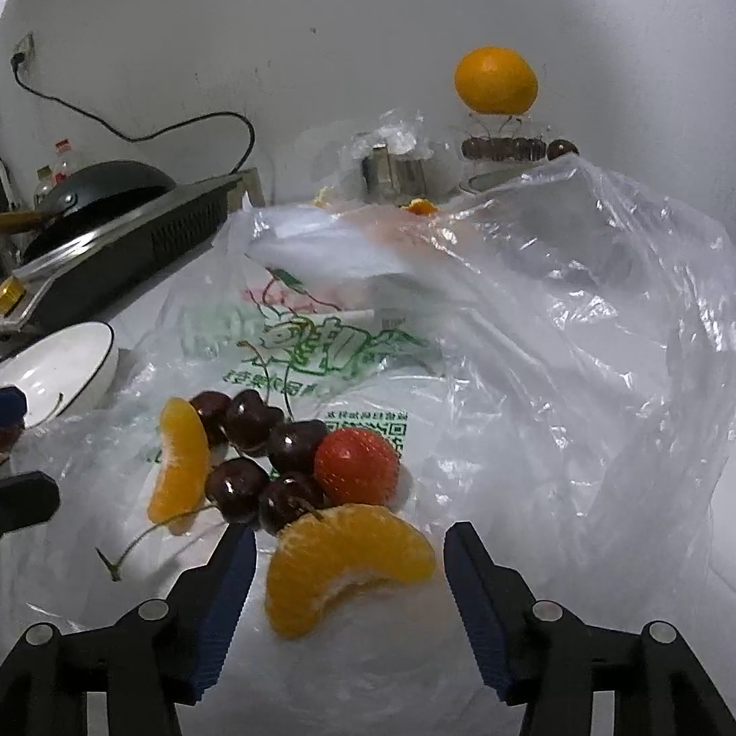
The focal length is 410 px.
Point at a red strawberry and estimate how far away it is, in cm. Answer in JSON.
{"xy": [356, 465], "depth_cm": 14.4}
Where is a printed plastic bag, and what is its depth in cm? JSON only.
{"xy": [550, 344], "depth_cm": 13.9}
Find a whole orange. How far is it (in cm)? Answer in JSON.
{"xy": [491, 78], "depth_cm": 30.1}
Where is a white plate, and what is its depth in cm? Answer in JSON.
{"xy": [62, 372], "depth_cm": 29.3}
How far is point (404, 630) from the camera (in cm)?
12.5
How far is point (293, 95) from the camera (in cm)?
49.2
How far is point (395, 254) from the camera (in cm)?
18.0
